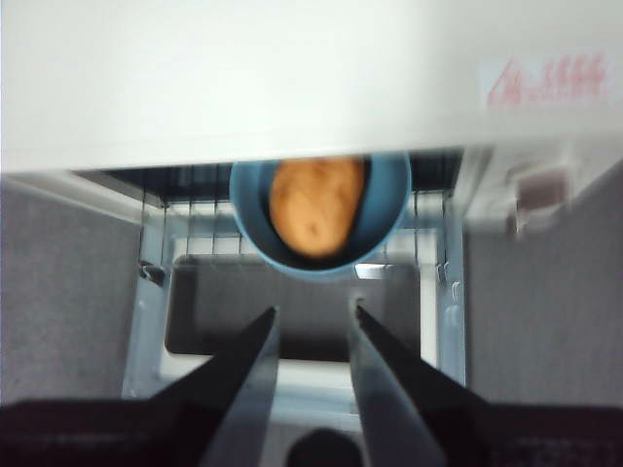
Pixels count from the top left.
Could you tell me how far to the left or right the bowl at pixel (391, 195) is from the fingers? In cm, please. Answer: Right 5.0cm
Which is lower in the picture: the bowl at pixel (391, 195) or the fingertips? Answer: The fingertips
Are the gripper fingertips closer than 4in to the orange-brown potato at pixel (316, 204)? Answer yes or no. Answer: No
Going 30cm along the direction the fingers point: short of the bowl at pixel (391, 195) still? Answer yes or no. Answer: No
